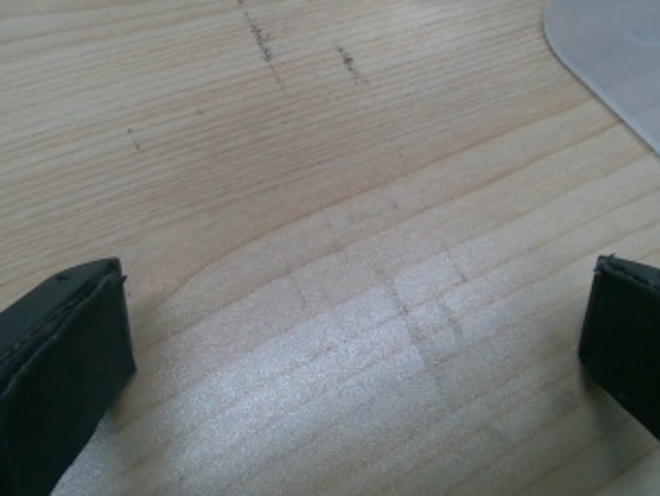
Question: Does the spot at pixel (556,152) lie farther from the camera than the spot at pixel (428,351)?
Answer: Yes.

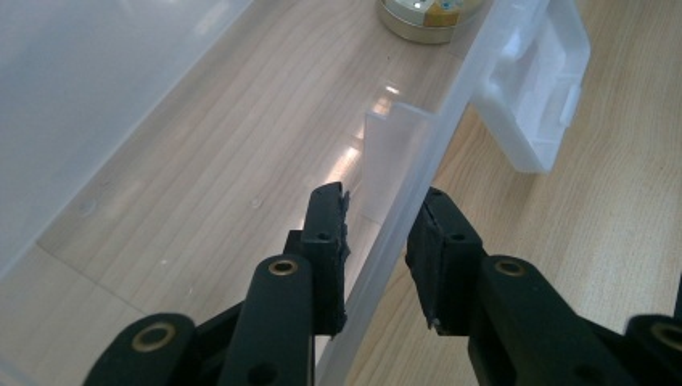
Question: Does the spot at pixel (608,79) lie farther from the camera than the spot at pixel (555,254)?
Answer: Yes.

